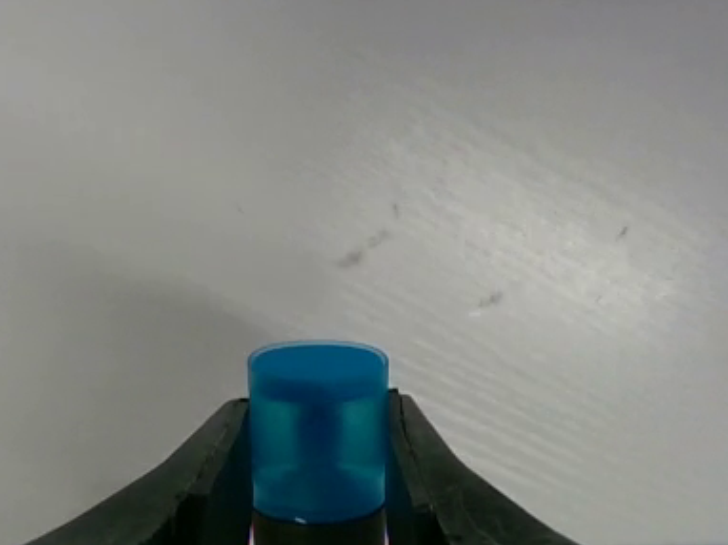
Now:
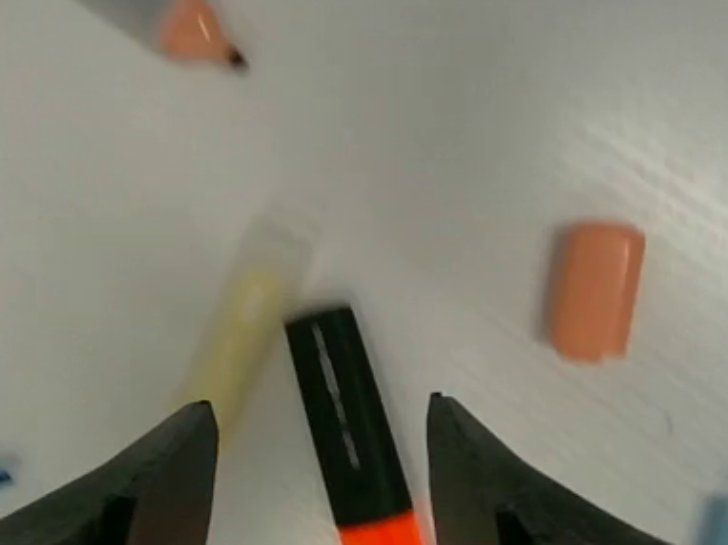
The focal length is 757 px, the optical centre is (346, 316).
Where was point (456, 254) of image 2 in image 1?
out of view
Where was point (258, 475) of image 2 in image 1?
out of view
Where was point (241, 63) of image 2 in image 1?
out of view
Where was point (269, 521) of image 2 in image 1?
out of view
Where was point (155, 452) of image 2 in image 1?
on the gripper
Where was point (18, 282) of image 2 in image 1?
out of view
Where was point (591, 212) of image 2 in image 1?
hidden
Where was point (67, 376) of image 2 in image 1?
out of view
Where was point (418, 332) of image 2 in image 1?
out of view
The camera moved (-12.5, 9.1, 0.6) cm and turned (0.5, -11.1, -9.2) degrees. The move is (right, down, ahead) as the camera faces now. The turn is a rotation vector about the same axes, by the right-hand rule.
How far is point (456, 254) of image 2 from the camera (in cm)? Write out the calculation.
Same point in image 1: out of view, so can't triangulate
Depth by eye ~ 24.9 cm
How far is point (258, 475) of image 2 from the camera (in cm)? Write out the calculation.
Same point in image 1: out of view, so can't triangulate
Depth by eye ~ 26.9 cm
